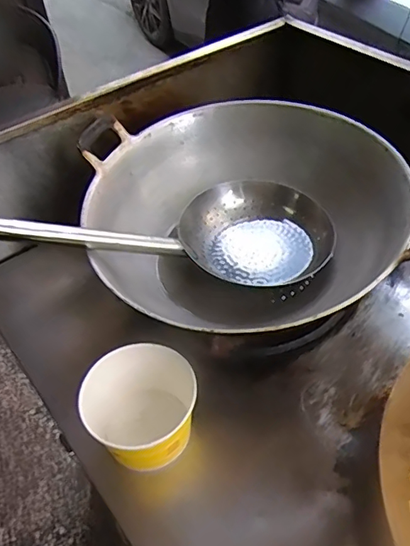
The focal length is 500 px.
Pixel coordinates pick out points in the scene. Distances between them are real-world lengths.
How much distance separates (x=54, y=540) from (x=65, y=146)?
36.42 inches

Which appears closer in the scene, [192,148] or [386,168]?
[386,168]

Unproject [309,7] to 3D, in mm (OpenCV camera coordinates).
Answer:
(307, -778, 1476)

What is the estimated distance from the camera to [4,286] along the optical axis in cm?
69.7

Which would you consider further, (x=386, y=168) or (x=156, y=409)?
(x=386, y=168)

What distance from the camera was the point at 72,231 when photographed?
0.559 m

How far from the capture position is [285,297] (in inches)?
25.06

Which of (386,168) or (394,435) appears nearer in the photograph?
(394,435)

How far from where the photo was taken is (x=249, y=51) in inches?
29.64

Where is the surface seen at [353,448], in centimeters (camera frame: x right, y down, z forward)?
(15.6, 18.5, 52.5)

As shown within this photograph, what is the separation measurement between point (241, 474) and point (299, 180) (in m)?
0.377

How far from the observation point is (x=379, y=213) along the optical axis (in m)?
0.622

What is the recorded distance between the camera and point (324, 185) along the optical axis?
0.648 metres

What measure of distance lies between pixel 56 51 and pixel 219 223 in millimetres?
1634

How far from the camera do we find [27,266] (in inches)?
27.91

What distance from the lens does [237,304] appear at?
0.673 m

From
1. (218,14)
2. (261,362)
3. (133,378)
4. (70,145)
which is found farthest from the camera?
(218,14)

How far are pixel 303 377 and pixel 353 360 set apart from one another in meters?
0.064

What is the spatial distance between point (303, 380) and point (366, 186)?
256 millimetres

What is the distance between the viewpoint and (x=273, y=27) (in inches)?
29.20

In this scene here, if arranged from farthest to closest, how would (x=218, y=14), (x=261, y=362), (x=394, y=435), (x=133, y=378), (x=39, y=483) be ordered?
1. (x=218, y=14)
2. (x=39, y=483)
3. (x=261, y=362)
4. (x=133, y=378)
5. (x=394, y=435)

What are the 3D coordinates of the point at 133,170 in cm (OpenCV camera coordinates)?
(-9.6, -13.8, 67.9)

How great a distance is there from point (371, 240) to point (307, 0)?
1.133m
